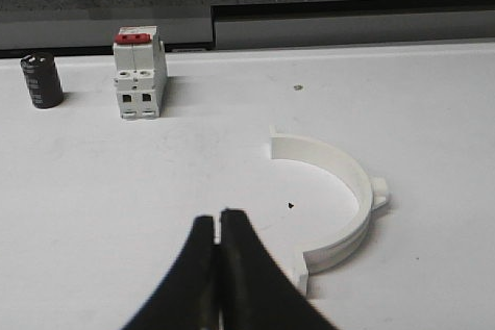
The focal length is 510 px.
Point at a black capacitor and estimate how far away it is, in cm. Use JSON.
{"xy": [39, 68], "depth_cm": 46.8}
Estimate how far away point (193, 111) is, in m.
0.472
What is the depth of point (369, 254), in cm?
32.1
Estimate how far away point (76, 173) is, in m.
0.406
